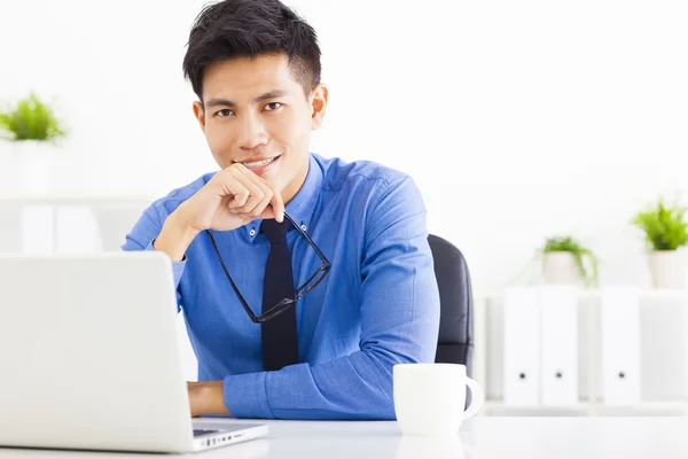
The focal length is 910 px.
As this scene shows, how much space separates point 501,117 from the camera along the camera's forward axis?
3.53m

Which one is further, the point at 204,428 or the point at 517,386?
the point at 517,386

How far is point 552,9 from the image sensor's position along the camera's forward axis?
351 centimetres

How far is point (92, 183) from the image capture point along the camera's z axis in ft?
11.9

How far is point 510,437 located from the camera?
106cm

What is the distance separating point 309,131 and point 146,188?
1.93 m

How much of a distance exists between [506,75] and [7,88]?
198 centimetres

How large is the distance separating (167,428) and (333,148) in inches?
106

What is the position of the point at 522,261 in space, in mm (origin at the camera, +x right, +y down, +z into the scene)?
(679, 120, 3471)

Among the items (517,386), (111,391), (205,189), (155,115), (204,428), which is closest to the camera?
(111,391)

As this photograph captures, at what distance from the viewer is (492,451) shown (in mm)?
961

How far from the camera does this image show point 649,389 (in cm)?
317

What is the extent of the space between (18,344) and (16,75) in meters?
3.01

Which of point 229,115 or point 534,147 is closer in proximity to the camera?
point 229,115

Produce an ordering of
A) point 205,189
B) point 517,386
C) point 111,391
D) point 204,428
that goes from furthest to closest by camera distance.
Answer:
point 517,386 > point 205,189 > point 204,428 > point 111,391

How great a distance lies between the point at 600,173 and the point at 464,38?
0.74 metres

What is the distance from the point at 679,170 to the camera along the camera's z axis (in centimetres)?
345

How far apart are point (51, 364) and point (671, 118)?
3.04 m

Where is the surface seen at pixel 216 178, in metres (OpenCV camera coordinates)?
(-0.22, -0.09, 1.55)

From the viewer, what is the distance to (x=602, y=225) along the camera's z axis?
3463 mm

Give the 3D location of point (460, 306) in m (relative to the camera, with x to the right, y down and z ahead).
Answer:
(0.23, 0.15, 1.77)

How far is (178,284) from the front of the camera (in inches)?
66.8

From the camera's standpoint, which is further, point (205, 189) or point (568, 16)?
point (568, 16)
